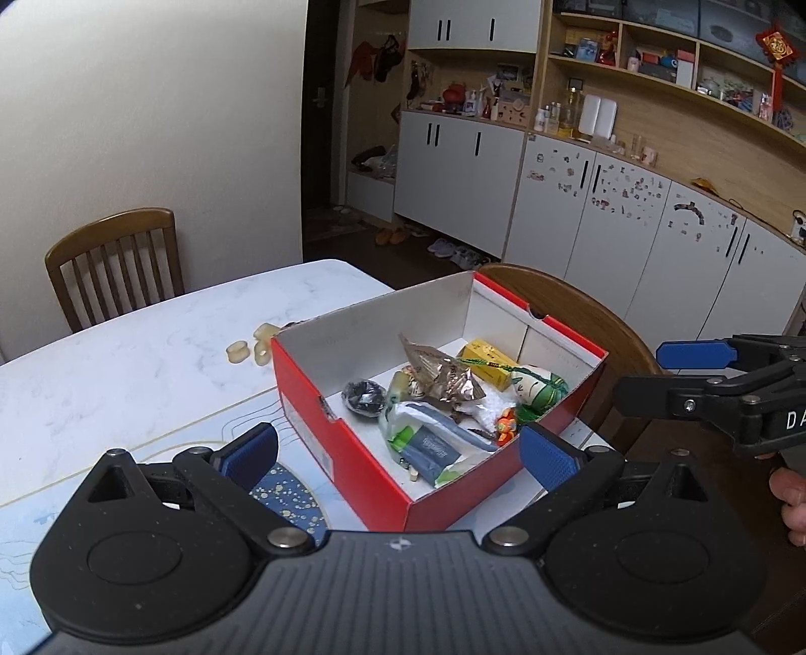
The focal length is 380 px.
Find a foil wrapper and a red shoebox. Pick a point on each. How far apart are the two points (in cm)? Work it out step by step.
Foil wrapper: pixel (443, 378), depth ≈ 38.4 cm
Red shoebox: pixel (334, 348), depth ≈ 40.2 cm
Difference across the image ≈ 11.9 cm
Depth difference = 40.2 - 38.4 = 1.8 cm
Straight-line distance = √(difference across the image² + depth difference²) = √(11.9² + 1.8²) = 12.0 cm
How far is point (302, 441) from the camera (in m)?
0.38
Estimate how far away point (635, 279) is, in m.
1.61
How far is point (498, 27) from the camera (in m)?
1.55
